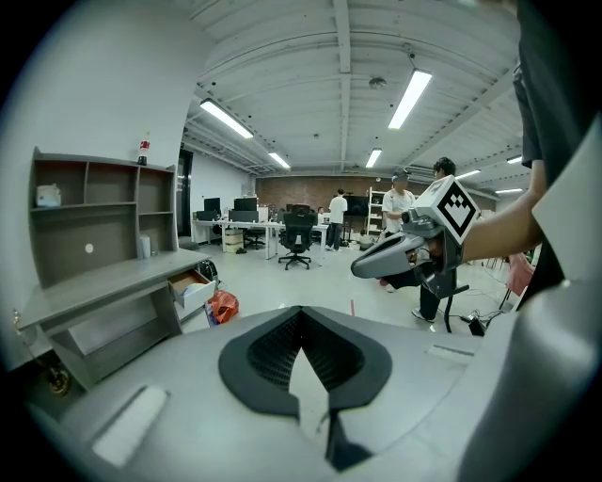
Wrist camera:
Query: How much more distant from the viewpoint is the spot at pixel column 250, row 163 than the spot at pixel column 346, row 121?
Result: Around 2.52 metres
Query: Which of these two is further from the camera: the spot at pixel column 271, row 133, the spot at pixel column 377, row 173?
Result: The spot at pixel column 377, row 173
Query: What is the distance between the camera and the drawer at column 193, row 286?
Result: Around 0.58 metres
